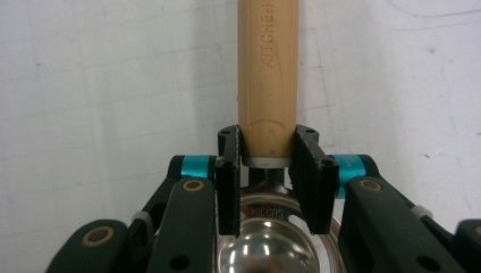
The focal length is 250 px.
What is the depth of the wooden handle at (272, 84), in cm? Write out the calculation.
Physical size ≈ 1.8 cm
Edge pixels: (238, 84), (296, 84)
Apparent size = 296 − 238 = 58 px
Distance from the camera = focal length × physical size / apparent size = 250 × 1.8 / 58 = 7.8 cm
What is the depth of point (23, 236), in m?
0.121
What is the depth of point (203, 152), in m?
0.119
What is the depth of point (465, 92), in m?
0.117
